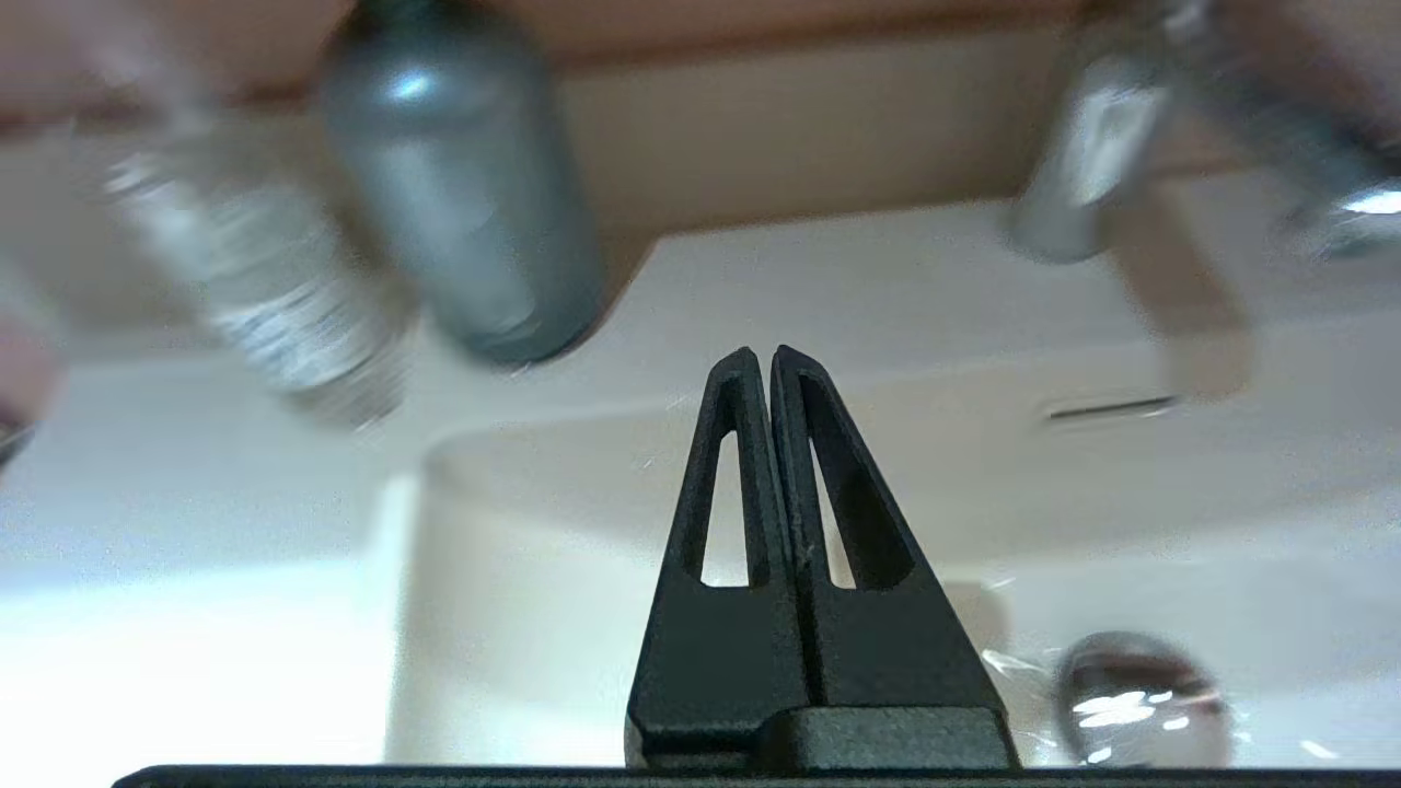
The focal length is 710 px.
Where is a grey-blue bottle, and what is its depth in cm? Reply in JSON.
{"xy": [440, 111], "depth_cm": 23.0}
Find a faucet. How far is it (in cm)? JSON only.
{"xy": [1155, 50], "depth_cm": 23.7}
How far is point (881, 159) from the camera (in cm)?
35.6
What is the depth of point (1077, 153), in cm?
28.8
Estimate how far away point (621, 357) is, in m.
0.331
